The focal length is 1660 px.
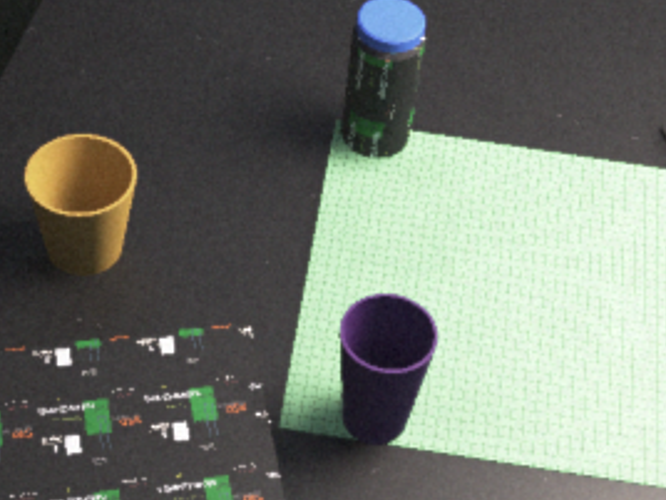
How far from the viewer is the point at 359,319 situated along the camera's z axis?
125.3 cm

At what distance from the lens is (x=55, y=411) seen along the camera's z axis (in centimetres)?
122.6

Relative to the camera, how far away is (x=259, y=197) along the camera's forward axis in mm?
1448

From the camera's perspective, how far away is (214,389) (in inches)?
49.19

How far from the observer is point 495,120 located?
5.028ft

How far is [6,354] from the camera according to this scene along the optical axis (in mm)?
1255

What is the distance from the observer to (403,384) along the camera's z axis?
1.218 meters

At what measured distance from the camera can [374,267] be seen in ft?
4.613
